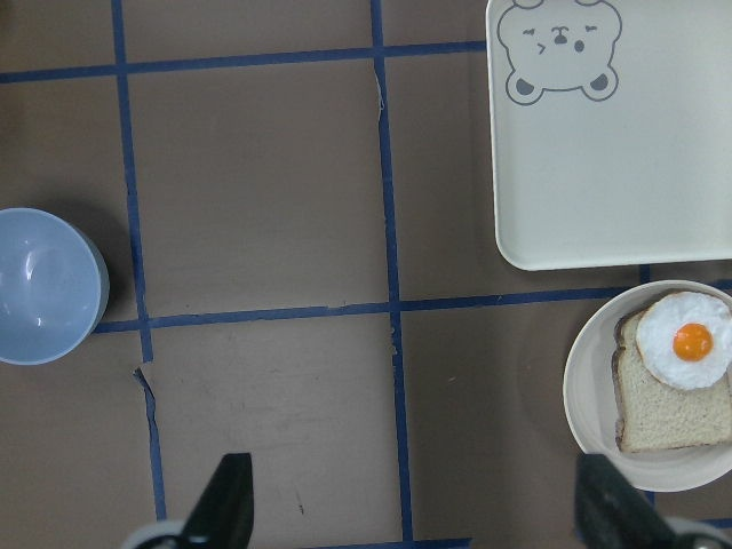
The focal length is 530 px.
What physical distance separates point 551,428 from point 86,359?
45.2 centimetres

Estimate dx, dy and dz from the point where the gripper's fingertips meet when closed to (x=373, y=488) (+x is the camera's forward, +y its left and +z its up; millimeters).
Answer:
(354, 8, -148)

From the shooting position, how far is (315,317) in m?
0.51

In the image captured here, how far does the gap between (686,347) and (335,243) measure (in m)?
0.33

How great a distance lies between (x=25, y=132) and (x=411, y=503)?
0.51 m

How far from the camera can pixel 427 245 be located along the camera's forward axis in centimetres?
50.3

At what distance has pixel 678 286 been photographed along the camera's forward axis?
1.588 ft

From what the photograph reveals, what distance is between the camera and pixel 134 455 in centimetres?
51.2

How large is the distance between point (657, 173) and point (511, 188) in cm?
13.8

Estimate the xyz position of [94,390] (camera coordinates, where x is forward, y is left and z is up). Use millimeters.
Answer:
(508, 264, -109)

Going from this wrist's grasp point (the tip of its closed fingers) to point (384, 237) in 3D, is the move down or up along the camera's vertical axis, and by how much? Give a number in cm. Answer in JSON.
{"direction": "up", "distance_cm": 9.5}

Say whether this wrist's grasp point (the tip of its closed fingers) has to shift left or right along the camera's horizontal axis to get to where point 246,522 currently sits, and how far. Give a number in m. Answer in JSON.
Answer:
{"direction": "left", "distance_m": 0.045}

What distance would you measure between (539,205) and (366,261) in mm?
171

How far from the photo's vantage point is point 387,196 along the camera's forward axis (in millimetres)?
500

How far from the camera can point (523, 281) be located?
50.5cm

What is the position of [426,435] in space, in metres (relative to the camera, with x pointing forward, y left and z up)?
(0.512, -0.055, -0.153)

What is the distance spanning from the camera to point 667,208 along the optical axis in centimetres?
50.0

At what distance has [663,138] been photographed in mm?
497

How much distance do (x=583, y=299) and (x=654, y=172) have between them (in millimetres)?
136

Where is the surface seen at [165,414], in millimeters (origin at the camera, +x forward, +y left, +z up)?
(510, 196, -133)

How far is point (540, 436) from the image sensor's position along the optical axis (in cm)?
51.3

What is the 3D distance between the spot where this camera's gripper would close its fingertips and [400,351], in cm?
34.8
